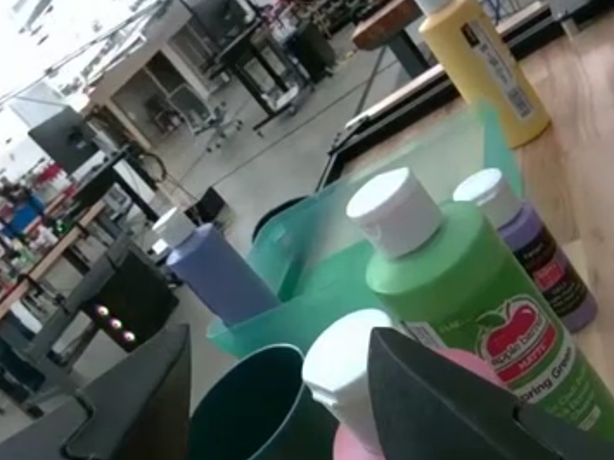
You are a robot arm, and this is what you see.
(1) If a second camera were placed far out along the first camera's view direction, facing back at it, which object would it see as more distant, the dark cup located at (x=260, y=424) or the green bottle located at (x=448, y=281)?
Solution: the green bottle
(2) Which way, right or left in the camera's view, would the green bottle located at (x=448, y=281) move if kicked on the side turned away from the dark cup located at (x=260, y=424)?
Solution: left
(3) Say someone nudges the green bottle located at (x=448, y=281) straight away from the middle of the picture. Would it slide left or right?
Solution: right
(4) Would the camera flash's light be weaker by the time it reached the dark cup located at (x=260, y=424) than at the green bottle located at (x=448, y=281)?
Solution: yes
